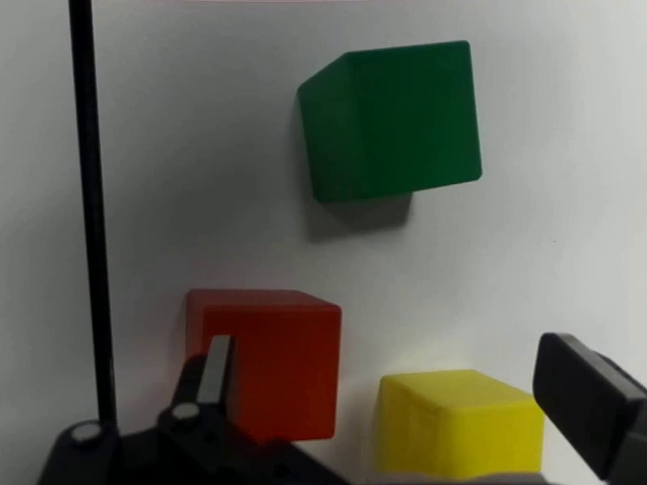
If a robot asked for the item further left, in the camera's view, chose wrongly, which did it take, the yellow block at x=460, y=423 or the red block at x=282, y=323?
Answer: the yellow block
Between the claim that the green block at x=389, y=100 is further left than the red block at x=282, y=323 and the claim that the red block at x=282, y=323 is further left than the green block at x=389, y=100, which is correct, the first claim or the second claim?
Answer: the second claim
